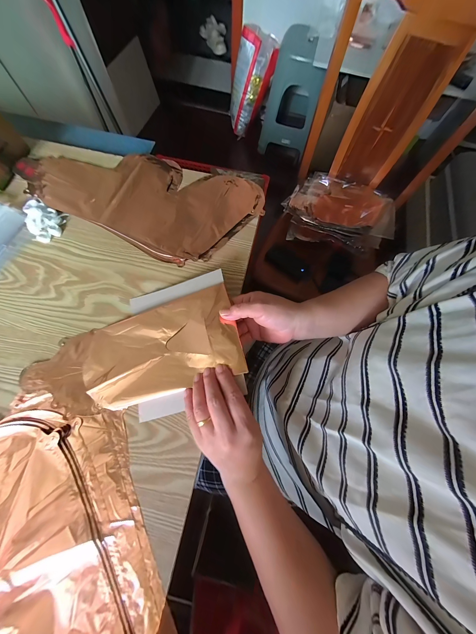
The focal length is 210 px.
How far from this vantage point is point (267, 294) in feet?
1.009

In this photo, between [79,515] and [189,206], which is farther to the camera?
[189,206]

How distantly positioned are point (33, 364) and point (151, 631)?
36.0 centimetres

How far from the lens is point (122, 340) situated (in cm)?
32.6

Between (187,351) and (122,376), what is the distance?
0.341 ft

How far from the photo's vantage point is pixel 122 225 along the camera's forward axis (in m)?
0.401

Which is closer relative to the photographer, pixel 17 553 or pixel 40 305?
pixel 17 553

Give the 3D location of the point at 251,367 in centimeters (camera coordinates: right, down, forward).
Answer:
(3.4, 12.4, 52.4)

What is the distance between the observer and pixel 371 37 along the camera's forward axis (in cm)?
126.7

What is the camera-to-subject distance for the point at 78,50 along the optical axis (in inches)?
30.26

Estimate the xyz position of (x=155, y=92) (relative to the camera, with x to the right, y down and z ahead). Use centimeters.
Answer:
(-71.0, -192.8, 180.9)

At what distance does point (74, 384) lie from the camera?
1.023 ft

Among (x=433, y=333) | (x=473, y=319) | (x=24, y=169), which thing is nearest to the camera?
(x=473, y=319)

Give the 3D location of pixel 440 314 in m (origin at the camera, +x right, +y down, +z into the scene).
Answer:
(0.195, -0.002, 0.203)

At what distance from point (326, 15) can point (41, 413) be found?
2.315m

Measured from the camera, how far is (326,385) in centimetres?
30.7

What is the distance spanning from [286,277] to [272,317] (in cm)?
50.3

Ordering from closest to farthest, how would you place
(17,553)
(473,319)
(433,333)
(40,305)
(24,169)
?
(473,319), (433,333), (17,553), (40,305), (24,169)

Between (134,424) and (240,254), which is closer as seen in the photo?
(134,424)

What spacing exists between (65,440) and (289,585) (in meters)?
0.317

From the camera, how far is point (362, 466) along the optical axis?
201mm

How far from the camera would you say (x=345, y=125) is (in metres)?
1.215

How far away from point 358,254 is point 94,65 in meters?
1.263
